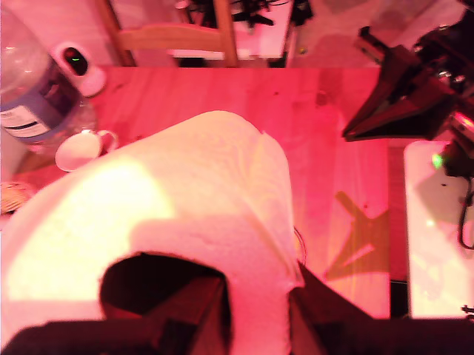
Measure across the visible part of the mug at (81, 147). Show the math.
Actual size ≈ 11.2 cm
Edge pixels: (56, 161), (112, 132)
Size in the image = √((112 − 56)² + (161 − 132)²) = 63 px
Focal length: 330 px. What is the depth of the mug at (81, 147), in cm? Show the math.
Distance from the camera = focal length × actual size / size in the image = 330 × 11.2 / 63 = 58.7 cm
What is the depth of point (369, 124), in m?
0.285
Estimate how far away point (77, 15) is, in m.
0.819
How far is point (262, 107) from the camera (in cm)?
68.3
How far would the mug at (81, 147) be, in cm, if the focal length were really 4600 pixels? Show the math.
Distance from the camera = focal length × actual size / size in the image = 4600 × 11.2 / 63 = 817.8 cm
